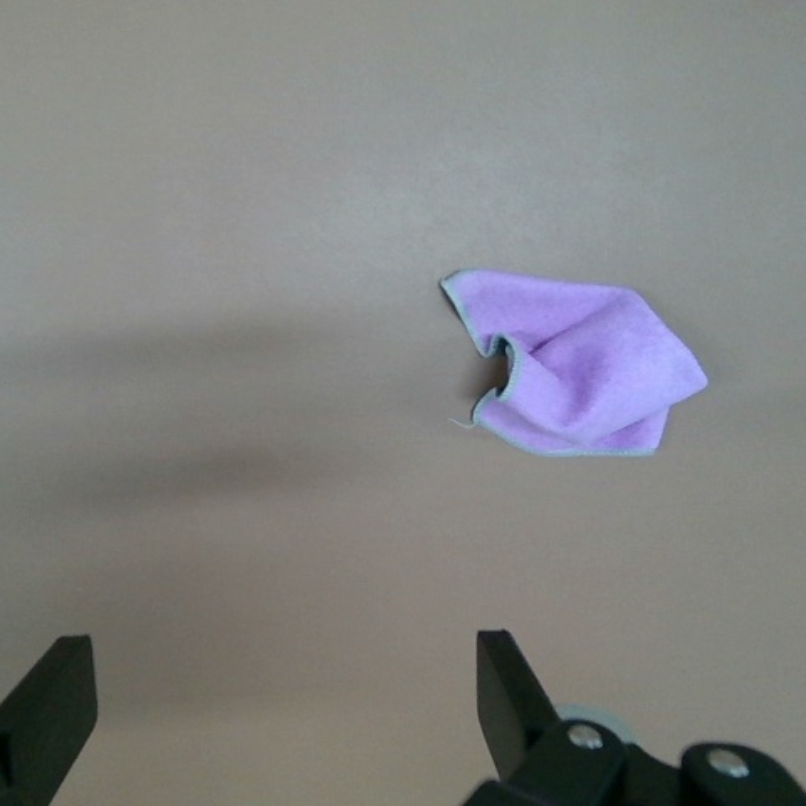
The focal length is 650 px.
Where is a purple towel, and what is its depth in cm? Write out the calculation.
Location: (601, 370)
Edges: (557, 456), (580, 285)
Size in the image = √((580 - 557)² + (456 - 285)²) = 173 px
True size ≈ 13.2 cm
Distance = focal length · true size / size in the image = 650 · 13.2 / 173 = 49.6 cm
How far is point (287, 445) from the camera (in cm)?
51.4
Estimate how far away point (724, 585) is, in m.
0.532
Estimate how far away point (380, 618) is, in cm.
54.0
